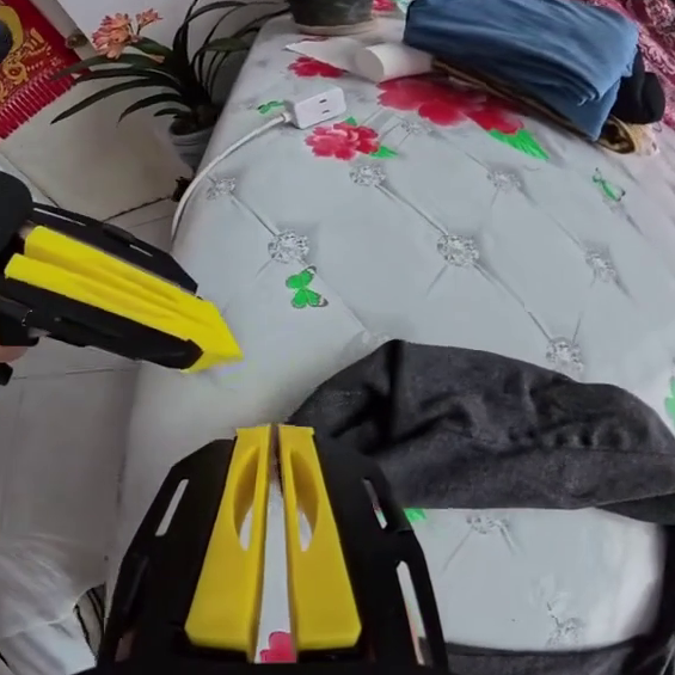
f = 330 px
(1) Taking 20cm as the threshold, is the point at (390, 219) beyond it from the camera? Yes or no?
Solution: Yes
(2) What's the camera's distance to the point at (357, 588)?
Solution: 5.6cm
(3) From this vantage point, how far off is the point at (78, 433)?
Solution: 97.1cm
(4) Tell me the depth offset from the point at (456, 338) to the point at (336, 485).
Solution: -12.8cm
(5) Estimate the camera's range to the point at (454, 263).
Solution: 24.0cm
